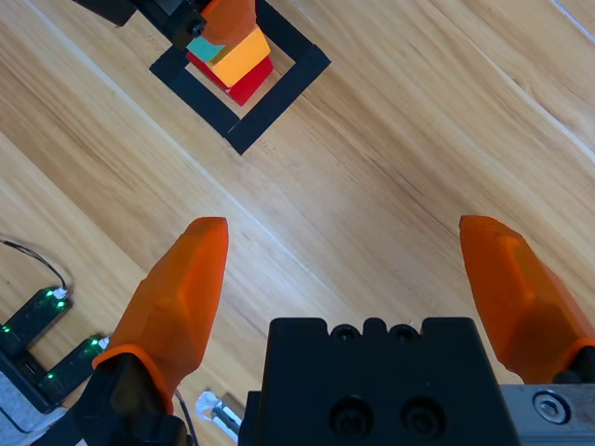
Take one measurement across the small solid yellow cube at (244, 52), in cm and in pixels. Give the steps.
Physical span ~ 4.0 cm
Edges: (217, 76), (264, 36)
Span in pixels = sqrt((264 - 217)**2 + (76 - 36)**2) = 62 px
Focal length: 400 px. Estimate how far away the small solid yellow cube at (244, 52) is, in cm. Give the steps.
Depth = focal length * physical span / span in pixels = 400 * 4.0 / 62 = 25.8 cm
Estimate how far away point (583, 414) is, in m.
0.072
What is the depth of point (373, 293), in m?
0.314
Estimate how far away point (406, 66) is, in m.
0.314
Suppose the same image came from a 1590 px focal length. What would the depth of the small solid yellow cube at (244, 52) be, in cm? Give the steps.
Depth = focal length * physical span / span in pixels = 1590 * 4.0 / 62 = 102.6 cm
